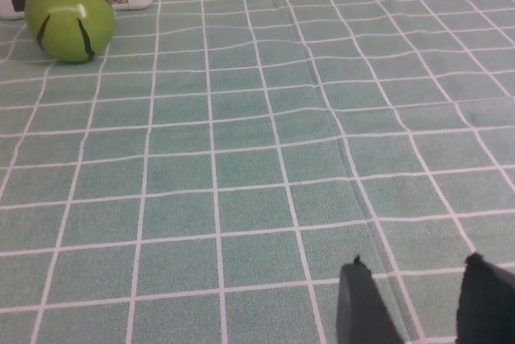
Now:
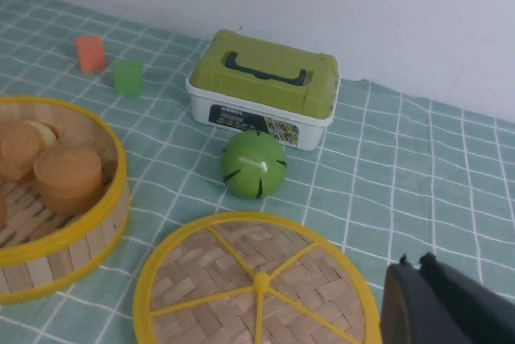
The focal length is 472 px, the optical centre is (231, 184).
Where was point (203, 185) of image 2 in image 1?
[21, 66]
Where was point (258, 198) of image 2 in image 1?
[91, 56]
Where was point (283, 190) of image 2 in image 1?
[124, 46]
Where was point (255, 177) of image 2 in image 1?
[71, 18]
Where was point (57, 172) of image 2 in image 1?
out of view
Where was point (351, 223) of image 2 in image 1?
[210, 50]
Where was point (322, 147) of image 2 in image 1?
[161, 2]
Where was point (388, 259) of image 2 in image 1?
[261, 66]
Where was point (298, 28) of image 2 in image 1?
out of view
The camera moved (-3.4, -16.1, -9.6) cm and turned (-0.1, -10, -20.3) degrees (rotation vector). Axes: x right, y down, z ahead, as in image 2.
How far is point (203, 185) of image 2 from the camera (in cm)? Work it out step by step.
Same point in image 1: (21, 66)
Lens distortion: small
Without the rotation = (21, 66) rotated by (0.1, 10, 20.3) degrees = (162, 23)
Shift in y = 23 - 185 = -162 px
Pixels from centre = 23 - 184 = -161 px
Depth = (focal length * move down - pixels from centre * move ahead) / shift = (472 * (-16.1) - (-161) * (-9.6)) / (-162) = (-7599.2 - 1545.6) / (-162) = -9144.8 / (-162) = 56.4 cm
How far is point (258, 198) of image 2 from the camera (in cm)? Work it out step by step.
Same point in image 1: (91, 56)
Lens distortion: small
Without the rotation = (91, 56) rotated by (0.1, 10, 20.3) degrees = (226, 33)
Shift in y = 33 - 198 = -165 px
Pixels from centre = 33 - 184 = -151 px
Depth = (focal length * move down - pixels from centre * move ahead) / shift = (472 * (-16.1) - (-151) * (-9.6)) / (-165) = (-7599.2 - 1449.6) / (-165) = -9048.8 / (-165) = 54.8 cm
